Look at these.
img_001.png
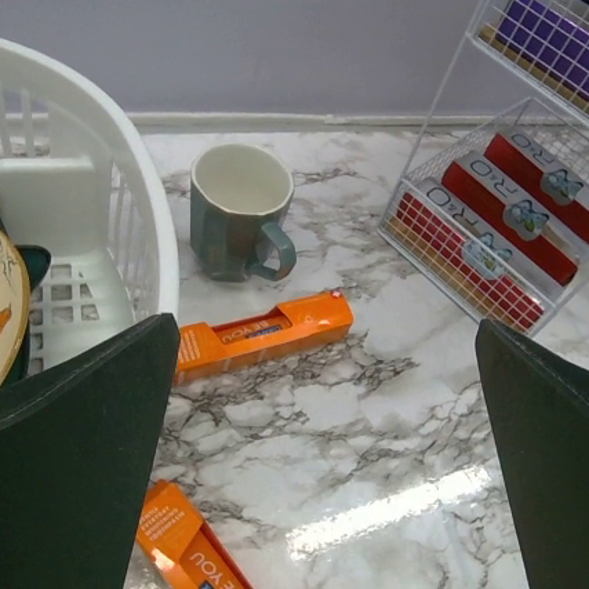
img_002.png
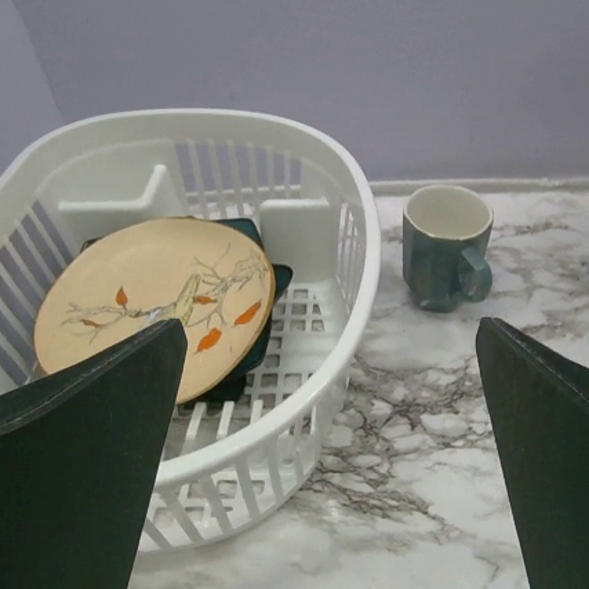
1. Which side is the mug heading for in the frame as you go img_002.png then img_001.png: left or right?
left
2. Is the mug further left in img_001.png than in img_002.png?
yes
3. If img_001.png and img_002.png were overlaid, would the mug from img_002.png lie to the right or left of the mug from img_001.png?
right
